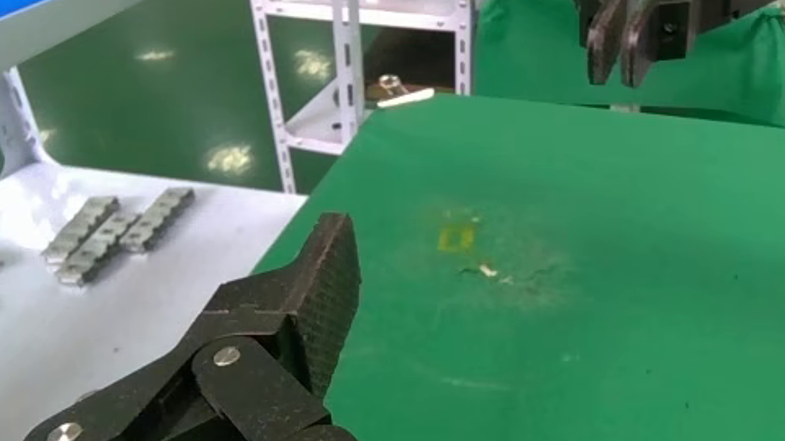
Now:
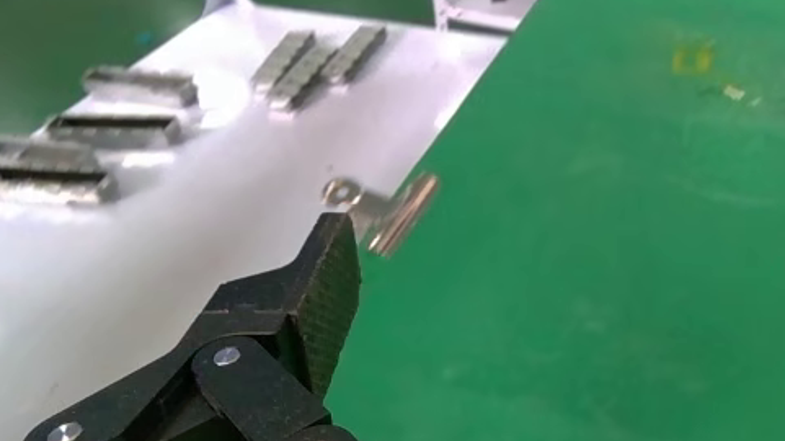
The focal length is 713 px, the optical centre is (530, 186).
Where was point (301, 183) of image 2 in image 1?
[81, 369]
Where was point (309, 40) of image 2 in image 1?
[110, 206]
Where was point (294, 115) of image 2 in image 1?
[86, 289]
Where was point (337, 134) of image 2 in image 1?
[128, 310]
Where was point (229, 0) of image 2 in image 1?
[31, 160]
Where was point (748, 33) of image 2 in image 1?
[511, 207]
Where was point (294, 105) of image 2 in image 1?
[87, 279]
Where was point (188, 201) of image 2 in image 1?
out of view
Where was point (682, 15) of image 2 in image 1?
[456, 190]
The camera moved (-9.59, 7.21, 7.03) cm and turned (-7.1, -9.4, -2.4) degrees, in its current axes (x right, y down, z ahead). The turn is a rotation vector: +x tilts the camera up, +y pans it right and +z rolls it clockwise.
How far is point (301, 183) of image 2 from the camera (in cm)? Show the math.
Same point in image 1: (81, 369)
Lens distortion: small
Without the rotation = (81, 369) rotated by (7.1, 9.4, 2.4) degrees = (233, 252)
Parallax in y = 252 - 183 = 69 px
Pixels from centre = 252 - 186 = 66 px
Depth = (focal length · move down - pixels from centre · move ahead) / parallax = (713 · 7.21 - 66 · 7.03) / 69 = (5140.73 - 463.98) / 69 = 4676.75 / 69 = 67.8 cm
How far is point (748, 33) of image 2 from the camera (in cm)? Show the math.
Same point in image 1: (511, 207)
Lens distortion: small
Without the rotation = (511, 207) rotated by (7.1, 9.4, 2.4) degrees = (630, 120)
Parallax in x = 630 - 748 = -118 px
Pixels from centre = 630 - 530 = 100 px
Depth = (focal length · move right - pixels from centre · move ahead) / parallax = (713 · (-9.59) - 100 · 7.03) / (-118) = (-6837.67 - 703) / (-118) = -7540.67 / (-118) = 63.9 cm
